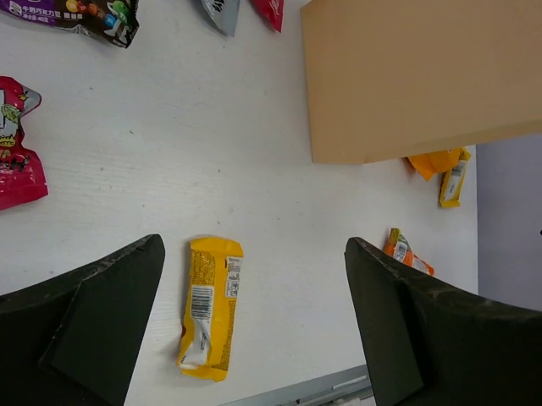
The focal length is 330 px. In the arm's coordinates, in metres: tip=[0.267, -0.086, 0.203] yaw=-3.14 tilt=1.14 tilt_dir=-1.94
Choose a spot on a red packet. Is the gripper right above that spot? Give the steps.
Red packet: pixel (23, 185)
Where the gripper would land: (128, 244)
Error right in the image ≈ -0.082 m
Error up in the image ≈ 0.041 m
Image right, in the arm's axes = (cos(yaw), sin(yaw)) = (cos(-3.14), sin(-3.14)) = (-1.000, -0.002)
Image up, in the arm's axes = (-sin(yaw), cos(yaw)) = (0.002, -1.000)
Move = error right × image right + error up × image up = -0.082 × (-1.000, -0.002) + 0.041 × (0.002, -1.000) = (0.082, -0.041) m
New position = tip + move = (0.267, -0.086) + (0.082, -0.041) = (0.349, -0.127) m
Length of the move = √(0.082² + (-0.041)²) = 0.092 m
Lined up (within 0.02 m)? 0.092 ≥ 0.02, so no
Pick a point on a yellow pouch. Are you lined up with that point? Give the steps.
Yellow pouch: pixel (217, 257)
Where the gripper would land: (128, 244)
Error right in the image ≈ 0.079 m
Error up in the image ≈ -0.012 m
Image right, in the arm's axes = (cos(yaw), sin(yaw)) = (cos(-3.14), sin(-3.14)) = (-1.000, -0.002)
Image up, in the arm's axes = (-sin(yaw), cos(yaw)) = (0.002, -1.000)
Move = error right × image right + error up × image up = 0.079 × (-1.000, -0.002) + (-0.012) × (0.002, -1.000) = (-0.079, 0.012) m
New position = tip + move = (0.267, -0.086) + (-0.079, 0.012) = (0.188, -0.074) m
Length of the move = √((-0.079)² + 0.012²) = 0.080 m
Lined up (within 0.02 m)? 0.080 ≥ 0.02, so no
